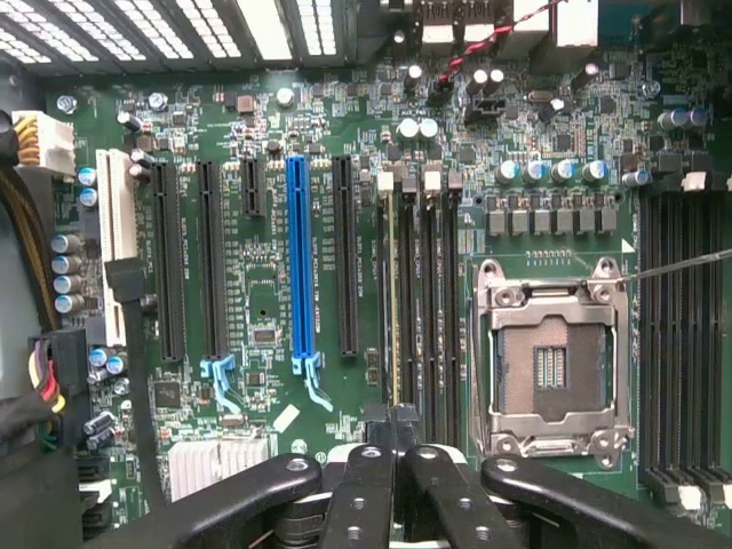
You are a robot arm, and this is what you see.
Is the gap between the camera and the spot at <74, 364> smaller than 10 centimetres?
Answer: no
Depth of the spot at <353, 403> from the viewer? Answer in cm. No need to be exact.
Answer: Its depth is about 22 centimetres.
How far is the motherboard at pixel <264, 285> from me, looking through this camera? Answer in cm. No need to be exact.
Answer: 21 centimetres from the camera.
